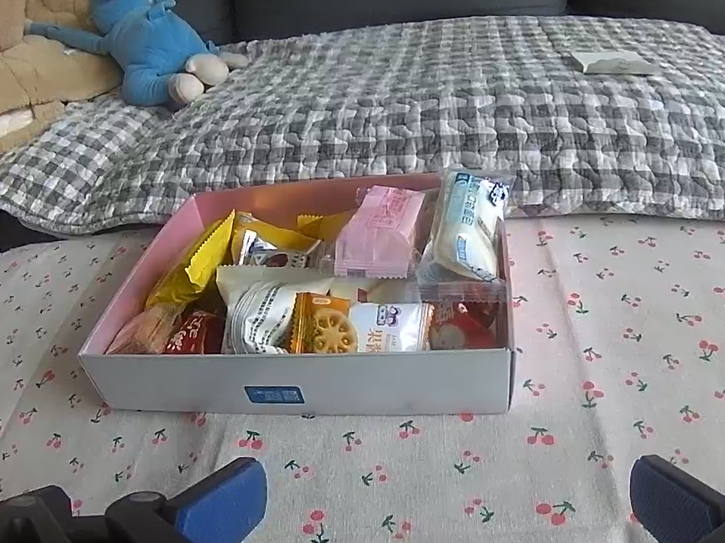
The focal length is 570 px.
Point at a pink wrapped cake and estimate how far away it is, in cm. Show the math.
Position in the image: (381, 236)
Edge pixels: (342, 227), (414, 238)
Size in the image = sqrt((414 - 342)^2 + (238 - 227)^2) = 73 px
Actual size ≈ 3.9 cm
Depth = focal length * actual size / size in the image = 570 * 3.9 / 73 = 30.5 cm
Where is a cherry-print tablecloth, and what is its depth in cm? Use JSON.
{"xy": [680, 361], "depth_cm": 31.1}
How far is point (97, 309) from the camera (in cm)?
38.7
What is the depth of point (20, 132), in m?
0.57
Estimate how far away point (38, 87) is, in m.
0.60
